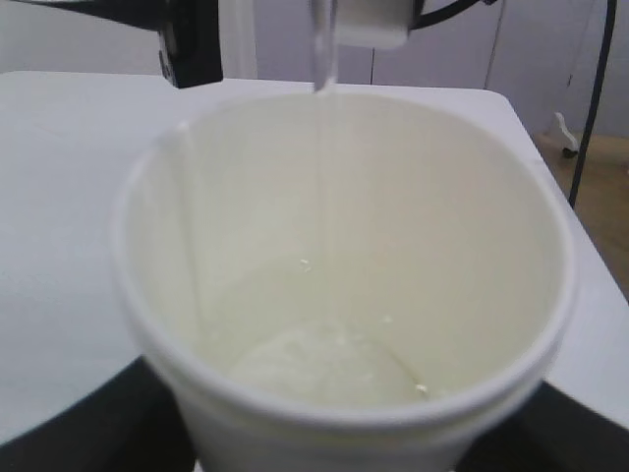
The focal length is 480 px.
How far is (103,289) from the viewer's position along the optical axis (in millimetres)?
319

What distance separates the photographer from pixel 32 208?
1.301 feet

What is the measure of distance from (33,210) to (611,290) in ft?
1.440

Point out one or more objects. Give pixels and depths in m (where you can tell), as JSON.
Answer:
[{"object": "brownish floor", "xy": [599, 211], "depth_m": 1.634}, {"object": "thin black cable", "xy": [591, 119]}]

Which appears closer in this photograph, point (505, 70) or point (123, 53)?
point (123, 53)

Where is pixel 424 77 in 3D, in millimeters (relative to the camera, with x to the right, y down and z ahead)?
(412, -536, 1824)

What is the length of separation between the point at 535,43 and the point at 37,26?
1.707 metres

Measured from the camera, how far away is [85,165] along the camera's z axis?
45.7 centimetres

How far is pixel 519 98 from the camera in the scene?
6.330ft

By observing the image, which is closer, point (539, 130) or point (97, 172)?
point (97, 172)

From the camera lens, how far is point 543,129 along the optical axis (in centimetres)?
201.2

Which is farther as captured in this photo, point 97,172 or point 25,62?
point 25,62

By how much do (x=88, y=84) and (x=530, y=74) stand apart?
1.717 m

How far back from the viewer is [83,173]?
1.459 ft

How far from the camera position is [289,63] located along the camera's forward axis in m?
1.738

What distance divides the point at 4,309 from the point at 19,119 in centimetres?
32.4

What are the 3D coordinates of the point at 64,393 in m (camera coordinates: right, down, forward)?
(-0.131, 0.091, 0.255)

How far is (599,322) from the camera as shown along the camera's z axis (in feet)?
1.019
